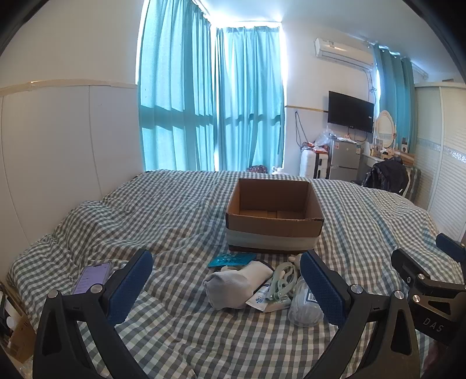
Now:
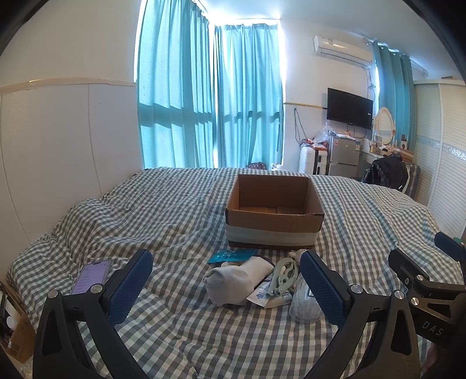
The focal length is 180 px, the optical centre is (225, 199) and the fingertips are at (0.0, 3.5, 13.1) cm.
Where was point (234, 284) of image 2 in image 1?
[234, 288]
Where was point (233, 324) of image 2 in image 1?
[232, 328]
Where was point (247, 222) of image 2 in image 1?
[247, 226]
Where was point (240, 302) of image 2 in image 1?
[239, 306]
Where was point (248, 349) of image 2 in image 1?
[247, 352]
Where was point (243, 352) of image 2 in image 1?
[242, 356]
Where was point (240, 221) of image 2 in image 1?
[240, 225]
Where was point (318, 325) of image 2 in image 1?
[317, 329]
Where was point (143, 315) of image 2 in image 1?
[143, 317]
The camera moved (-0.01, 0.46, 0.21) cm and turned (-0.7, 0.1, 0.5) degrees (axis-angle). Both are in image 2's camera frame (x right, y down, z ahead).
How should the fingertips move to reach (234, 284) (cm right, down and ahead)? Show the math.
Match in image 1: (234, 288)
Lens distortion: small
With the camera's turn undone = (234, 288) rotated by (0.7, -0.1, -0.5) degrees = (234, 285)
Shift in y = 285 − 284 = 1 px, too small to triangulate
Depth ≈ 25.4 cm
Right of the camera ≈ 1.3 cm
Down from the camera ≈ 13.0 cm
Offset = (right, down, depth) − fingertips = (1.3, 13.0, 25.4) − (0.0, 3.5, 13.1) = (1.3, 9.5, 12.3) cm
Is that point where the fingertips would close? no
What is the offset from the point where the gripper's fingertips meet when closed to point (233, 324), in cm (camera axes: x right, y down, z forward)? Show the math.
Match in image 1: (232, 328)
Lens distortion: too large to triangulate
Depth ≈ 22.9 cm
Right of the camera ≈ 1.2 cm
Down from the camera ≈ 19.3 cm
Offset = (right, down, depth) − fingertips = (1.2, 19.3, 22.9) − (0.0, 3.5, 13.1) = (1.2, 15.8, 9.8) cm
Is that point where the fingertips would close? no
